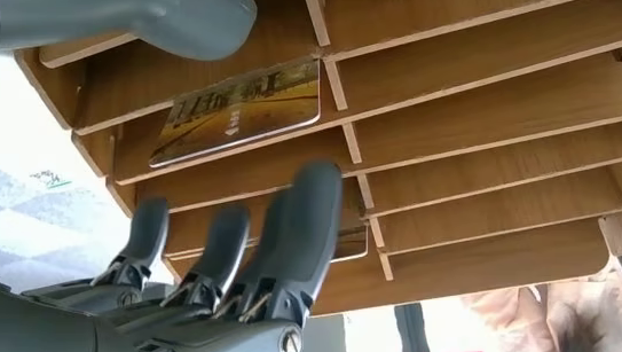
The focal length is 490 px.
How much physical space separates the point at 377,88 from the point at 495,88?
4.8 cm

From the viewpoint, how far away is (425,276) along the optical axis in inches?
9.65

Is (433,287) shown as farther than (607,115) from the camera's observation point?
Yes

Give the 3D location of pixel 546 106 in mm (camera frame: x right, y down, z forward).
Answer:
(83, -24, 190)

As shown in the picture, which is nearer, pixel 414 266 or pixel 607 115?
pixel 607 115

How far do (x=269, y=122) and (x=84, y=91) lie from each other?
8.8 cm

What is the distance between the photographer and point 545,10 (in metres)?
0.180

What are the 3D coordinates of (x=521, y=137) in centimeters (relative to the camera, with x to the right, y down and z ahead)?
(7.4, -1.3, 18.7)

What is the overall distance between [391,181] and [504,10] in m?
0.080

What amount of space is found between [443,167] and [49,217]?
2.235 meters

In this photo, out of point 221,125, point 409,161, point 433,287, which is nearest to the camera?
point 221,125

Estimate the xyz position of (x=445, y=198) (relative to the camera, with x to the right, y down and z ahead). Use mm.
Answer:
(53, 10, 206)

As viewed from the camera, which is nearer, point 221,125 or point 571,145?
point 221,125

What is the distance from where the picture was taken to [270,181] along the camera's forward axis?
0.201 meters

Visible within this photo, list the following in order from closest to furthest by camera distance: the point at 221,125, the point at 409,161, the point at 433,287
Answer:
the point at 221,125 < the point at 409,161 < the point at 433,287

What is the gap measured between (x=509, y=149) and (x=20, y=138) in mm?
248

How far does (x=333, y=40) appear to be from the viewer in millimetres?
165

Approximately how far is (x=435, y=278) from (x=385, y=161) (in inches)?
3.17

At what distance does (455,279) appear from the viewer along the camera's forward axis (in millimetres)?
242

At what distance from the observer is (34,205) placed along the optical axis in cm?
195.8

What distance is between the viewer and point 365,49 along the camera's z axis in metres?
0.162

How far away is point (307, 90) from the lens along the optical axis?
0.495 feet

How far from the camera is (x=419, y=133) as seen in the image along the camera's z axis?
0.196 meters
